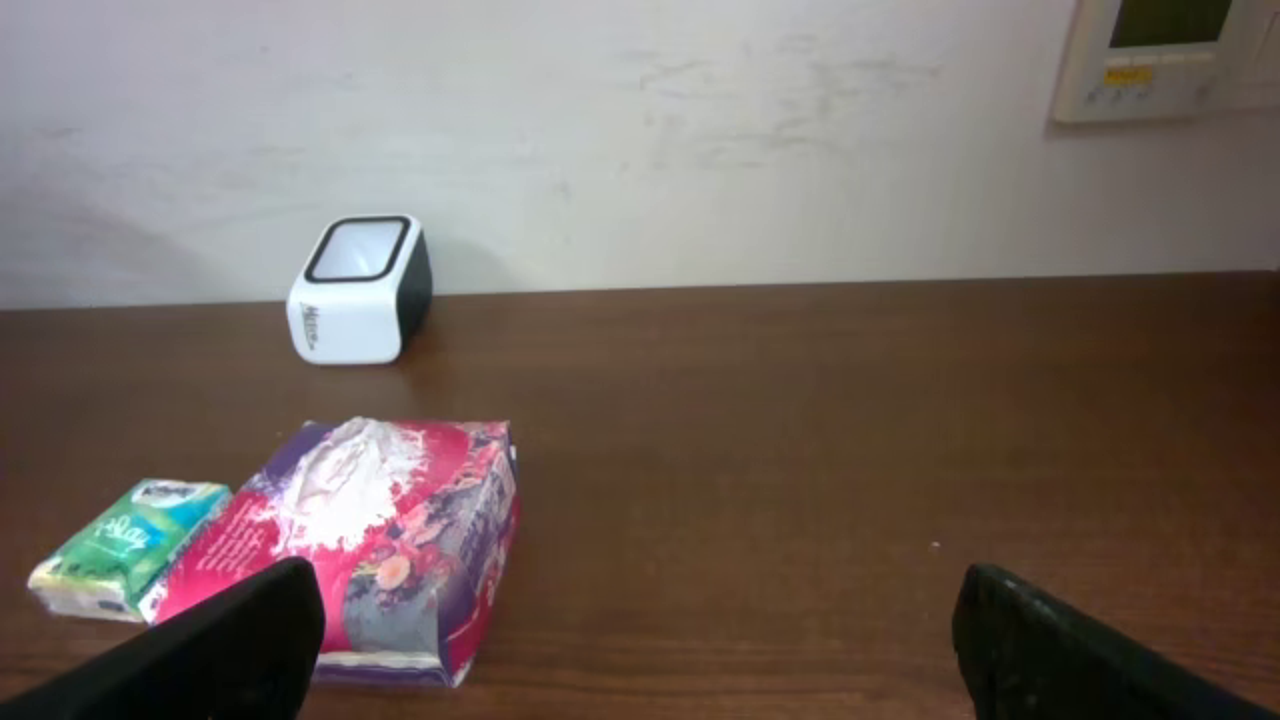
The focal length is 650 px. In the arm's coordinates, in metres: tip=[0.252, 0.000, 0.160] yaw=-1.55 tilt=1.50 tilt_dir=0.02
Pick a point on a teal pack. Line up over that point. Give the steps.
Teal pack: pixel (91, 581)
Spot straight below the gripper: below the picture
Gap right in the picture ≈ -0.262 m
Gap up in the picture ≈ 0.144 m
Picture right, in the arm's axes = (cos(yaw), sin(yaw)) = (cos(-1.55), sin(-1.55)) = (0.021, -1.000)
Picture up, in the arm's axes = (-sin(yaw), cos(yaw)) = (1.000, 0.021)
Move = gap right · picture right + gap up · picture up = -0.262 · (0.021, -1.000) + 0.144 · (1.000, 0.021) = (0.138, 0.265) m
Goal = tip + move = (0.252, 0.000) + (0.138, 0.265) = (0.390, 0.265) m
Length of the move = √(0.138² + 0.265²) = 0.299 m
Lined up before moving (within 0.02 m)? 0.299 ≥ 0.02, so no
